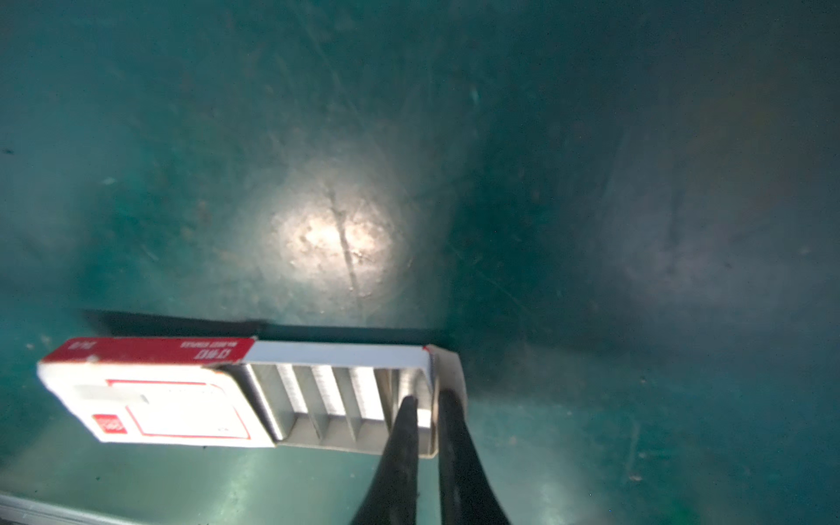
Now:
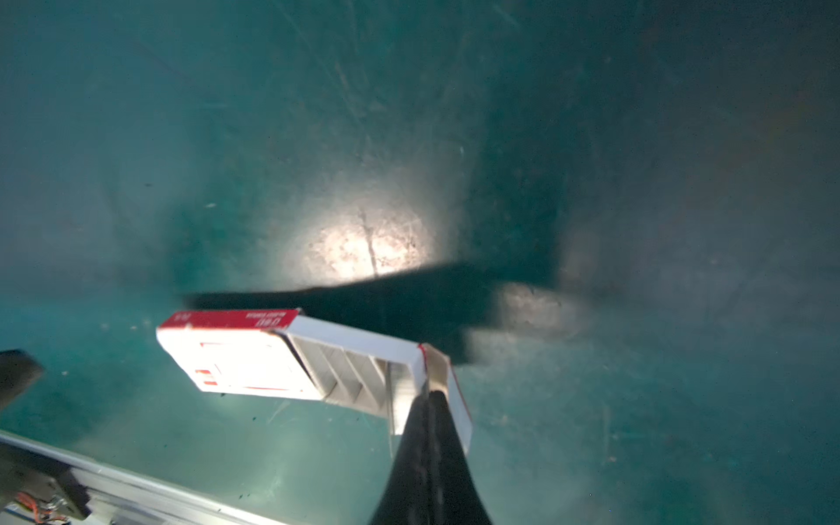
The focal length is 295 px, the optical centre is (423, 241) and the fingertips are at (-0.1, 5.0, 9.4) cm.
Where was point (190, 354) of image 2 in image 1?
[89, 394]
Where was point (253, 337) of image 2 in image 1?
[190, 374]
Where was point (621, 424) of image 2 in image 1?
[651, 441]
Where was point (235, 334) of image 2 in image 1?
[163, 370]
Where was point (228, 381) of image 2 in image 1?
[142, 428]
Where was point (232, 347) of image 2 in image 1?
[156, 386]
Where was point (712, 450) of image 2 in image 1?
[751, 465]
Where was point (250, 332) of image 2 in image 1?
[186, 367]
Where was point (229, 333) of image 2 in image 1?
[155, 368]
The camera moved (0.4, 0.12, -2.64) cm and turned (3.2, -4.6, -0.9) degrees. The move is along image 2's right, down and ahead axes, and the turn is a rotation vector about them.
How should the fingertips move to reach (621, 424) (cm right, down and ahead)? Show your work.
Match in image 1: (651, 441)
Lens distortion: small
With the camera's turn undone = (651, 441) rotated by (-3.2, 4.6, 0.9) degrees = (699, 486)
Disparity in x = 699 - 621 = 78 px
Pixels from centre = 699 - 423 = 276 px
Depth = (focal length · move right - pixels from centre · move ahead) / disparity = (295 · 0.4 - 276 · (-2.64)) / 78 = (118 - (-728.64)) / 78 = 846.64 / 78 = 10.9 cm
Right of the camera ≈ 7.3 cm
Down from the camera ≈ 6.3 cm
From the fingertips = (right, down, depth) - fingertips = (7.3, 6.3, 10.9) - (-0.1, 5.0, 9.4) = (7.4, 1.3, 1.5) cm
Is that point where the fingertips would close? no
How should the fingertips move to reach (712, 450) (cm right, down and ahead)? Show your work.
Match in image 1: (751, 465)
Lens distortion: small
With the camera's turn undone = (751, 465) rotated by (-3.2, 4.6, 0.9) degrees = (824, 524)
Disparity in x = 824 - 712 = 112 px
Pixels from centre = 824 - 423 = 401 px
Depth = (focal length · move right - pixels from centre · move ahead) / disparity = (295 · 0.4 - 401 · (-2.64)) / 112 = (118 - (-1058.64)) / 112 = 1176.64 / 112 = 10.5 cm
Right of the camera ≈ 10.3 cm
Down from the camera ≈ 7.0 cm
From the fingertips = (right, down, depth) - fingertips = (10.3, 7.0, 10.5) - (-0.1, 5.0, 9.4) = (10.4, 2.0, 1.1) cm
Is that point where the fingertips would close? no
